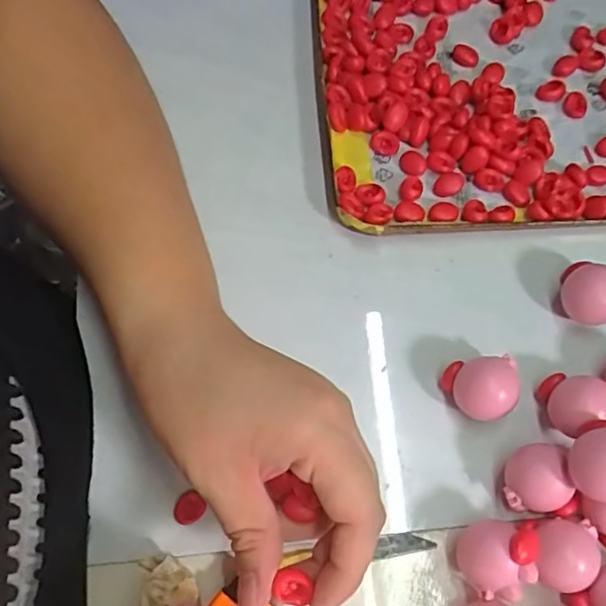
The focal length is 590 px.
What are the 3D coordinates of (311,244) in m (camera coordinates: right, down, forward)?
(0.005, -0.029, 0.307)

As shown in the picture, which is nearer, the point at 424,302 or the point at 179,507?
the point at 179,507

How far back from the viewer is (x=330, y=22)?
0.357m

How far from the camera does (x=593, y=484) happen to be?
224 millimetres

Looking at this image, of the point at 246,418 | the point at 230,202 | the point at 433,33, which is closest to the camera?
the point at 246,418

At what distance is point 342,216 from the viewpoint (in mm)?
305

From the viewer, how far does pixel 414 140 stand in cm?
32.7

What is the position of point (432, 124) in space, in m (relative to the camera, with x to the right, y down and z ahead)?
(0.071, -0.096, 0.326)

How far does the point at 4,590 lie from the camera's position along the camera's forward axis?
201 mm

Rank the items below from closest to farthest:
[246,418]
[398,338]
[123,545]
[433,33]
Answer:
[246,418]
[123,545]
[398,338]
[433,33]

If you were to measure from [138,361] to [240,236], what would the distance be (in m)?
0.116

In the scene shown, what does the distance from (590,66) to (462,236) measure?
13.7 cm

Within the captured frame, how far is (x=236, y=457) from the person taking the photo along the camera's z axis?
0.200m

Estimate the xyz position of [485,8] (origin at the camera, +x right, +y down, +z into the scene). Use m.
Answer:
(0.109, -0.174, 0.364)

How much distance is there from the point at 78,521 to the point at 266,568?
0.359 ft

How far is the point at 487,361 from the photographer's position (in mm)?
263

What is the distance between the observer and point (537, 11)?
35.9cm

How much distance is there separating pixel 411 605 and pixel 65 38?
29.0 cm

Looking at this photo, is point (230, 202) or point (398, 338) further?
point (230, 202)

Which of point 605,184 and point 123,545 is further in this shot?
point 605,184

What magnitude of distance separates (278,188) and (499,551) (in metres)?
0.208

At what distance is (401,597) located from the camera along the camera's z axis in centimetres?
24.5
